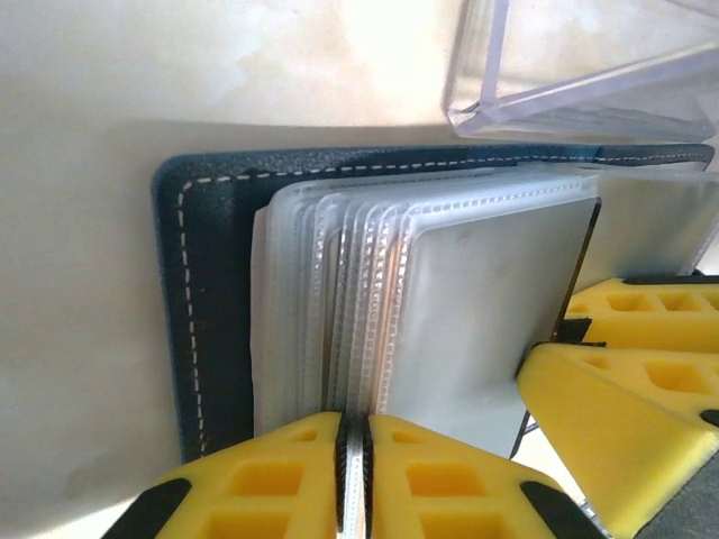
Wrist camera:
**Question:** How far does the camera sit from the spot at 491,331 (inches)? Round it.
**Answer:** 4

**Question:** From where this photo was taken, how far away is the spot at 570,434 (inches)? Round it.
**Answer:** 4

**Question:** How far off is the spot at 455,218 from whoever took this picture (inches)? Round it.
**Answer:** 3

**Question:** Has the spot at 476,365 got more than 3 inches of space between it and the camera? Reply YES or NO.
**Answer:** YES.

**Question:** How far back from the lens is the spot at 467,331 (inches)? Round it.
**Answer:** 4

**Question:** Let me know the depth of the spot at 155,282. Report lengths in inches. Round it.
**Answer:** 3

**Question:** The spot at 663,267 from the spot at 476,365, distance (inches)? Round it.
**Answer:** 4

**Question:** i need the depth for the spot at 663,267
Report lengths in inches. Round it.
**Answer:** 6

